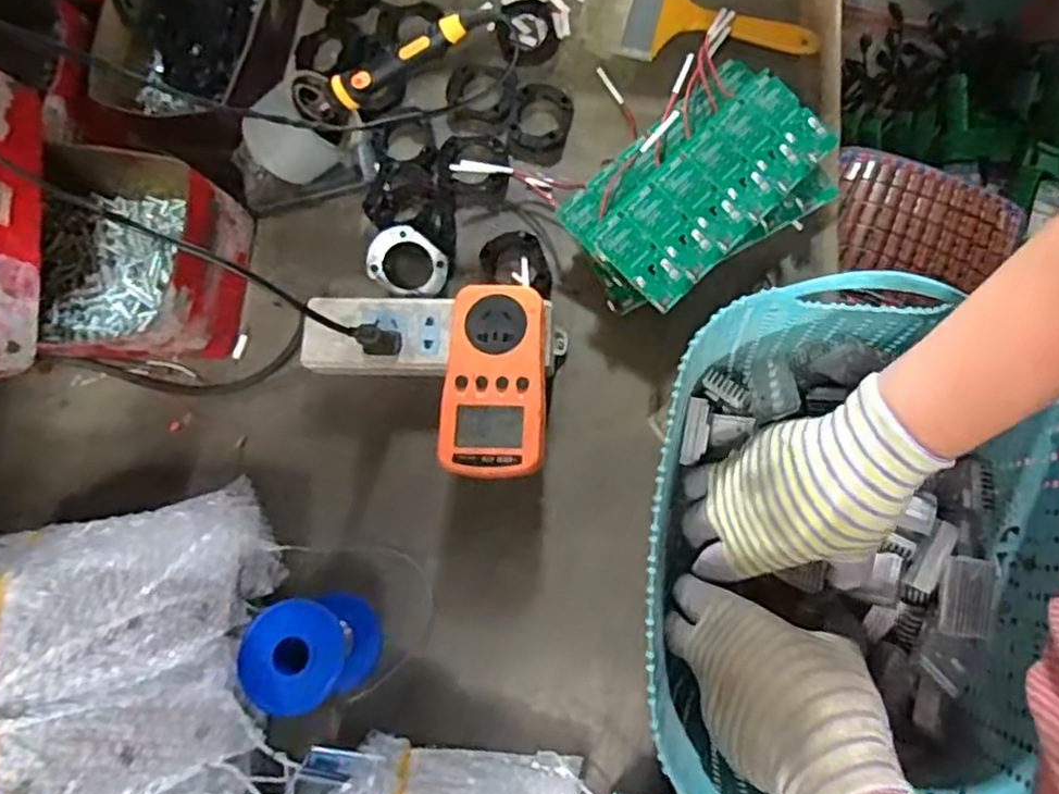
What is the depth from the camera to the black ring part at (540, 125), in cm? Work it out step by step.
Edges: (540, 82), (541, 167)
Actual size across the line of sight ≈ 6.9 cm
Apparent size = sqrt((541 - 540)^2 + (167 - 82)^2) = 85 px
Focal length ≈ 700 px
Distance from the camera = focal length * actual size / apparent size = 700 * 6.9 / 85 = 56.8 cm
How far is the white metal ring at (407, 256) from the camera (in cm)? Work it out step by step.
Edges: (364, 261), (449, 261)
Actual size across the line of sight ≈ 6.4 cm
Apparent size = 449 - 364 = 85 px
Distance from the camera = focal length * actual size / apparent size = 700 * 6.4 / 85 = 52.7 cm
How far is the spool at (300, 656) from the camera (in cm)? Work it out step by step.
Edges: (236, 654), (381, 654)
Actual size across the line of sight ≈ 9.4 cm
Apparent size = 381 - 236 = 145 px
Distance from the camera = focal length * actual size / apparent size = 700 * 9.4 / 145 = 45.4 cm
